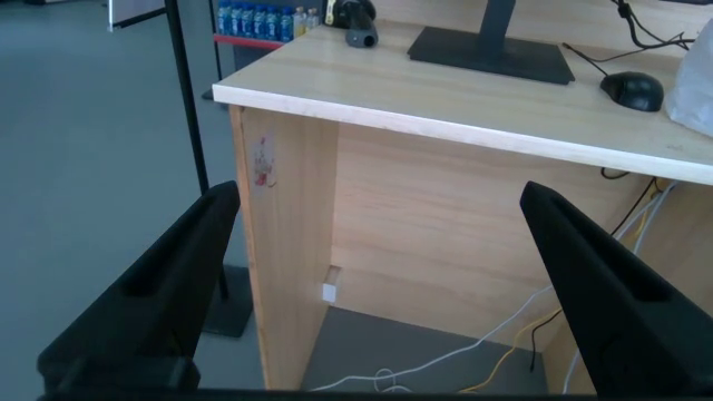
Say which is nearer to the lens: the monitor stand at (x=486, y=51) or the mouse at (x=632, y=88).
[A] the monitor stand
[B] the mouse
B
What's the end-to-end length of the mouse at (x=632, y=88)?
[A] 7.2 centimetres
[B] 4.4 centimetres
A
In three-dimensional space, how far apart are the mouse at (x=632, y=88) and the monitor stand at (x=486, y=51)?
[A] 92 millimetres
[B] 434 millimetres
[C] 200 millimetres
C
